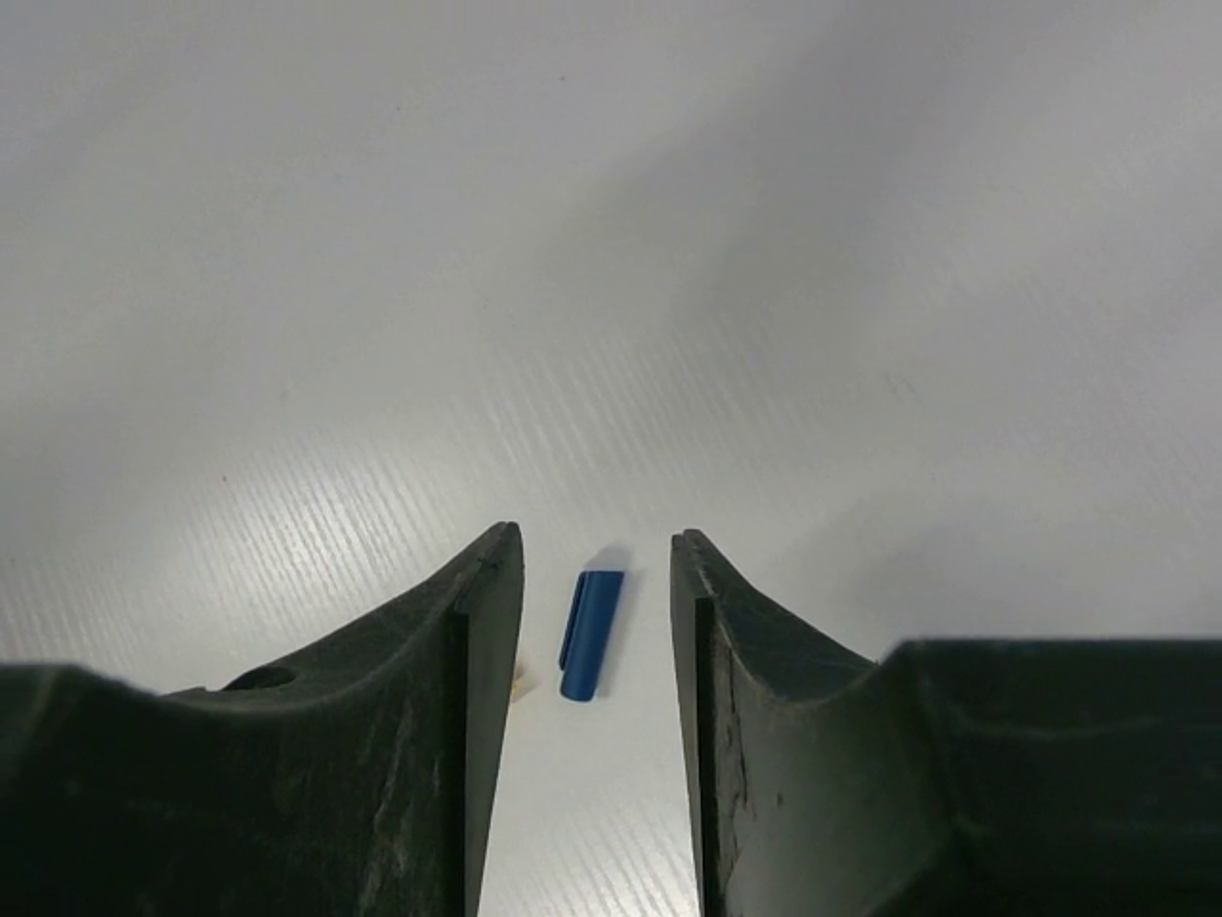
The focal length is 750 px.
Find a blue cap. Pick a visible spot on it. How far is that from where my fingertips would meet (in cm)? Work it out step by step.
Where the fingertips would meet: pixel (609, 538), depth: about 14.9 cm
Blue cap: pixel (592, 612), depth: about 23.2 cm
Ahead = object depth - fingertip depth = 23.2 - 14.9 = 8.3 cm
Right of the fingertips: about -0.7 cm
Down from the fingertips: about 3.2 cm
Distance = sqrt(ahead^2 + right^2 + down^2) = sqrt(8.3^2 + (-0.7)^2 + 3.2^2) = 8.9 cm
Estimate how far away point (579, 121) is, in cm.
25.3
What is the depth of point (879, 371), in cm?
22.8
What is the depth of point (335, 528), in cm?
25.9
